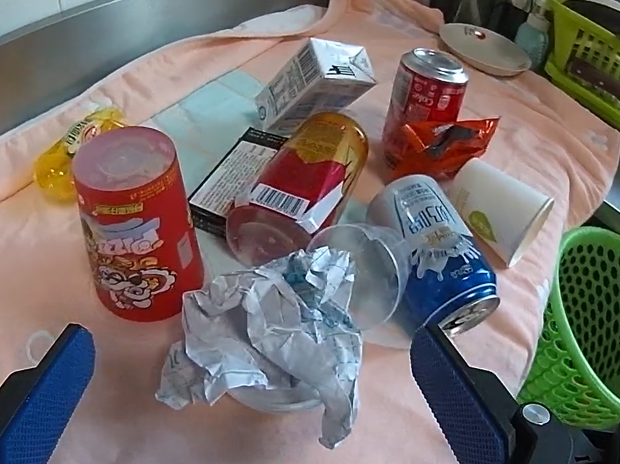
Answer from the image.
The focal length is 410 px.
Which way could the yellow wrapper seen at (56, 170) slide in the image and risk hitting the blue can seen at (440, 261), right or left?
right
If the arms must not cross, with one working from the image's left and the other from its right, which object goes to the right arm, the red cola can seen at (427, 92) or the yellow wrapper seen at (56, 170)?
the red cola can
If paint floods the photo upward from the bottom, does the red cola can seen at (427, 92) stay clear of it longer than the gold-red can seen at (304, 178)?
yes
Which direction, left or right, would you tug the orange wrapper seen at (443, 145) to get it farther from the middle of the image?
right
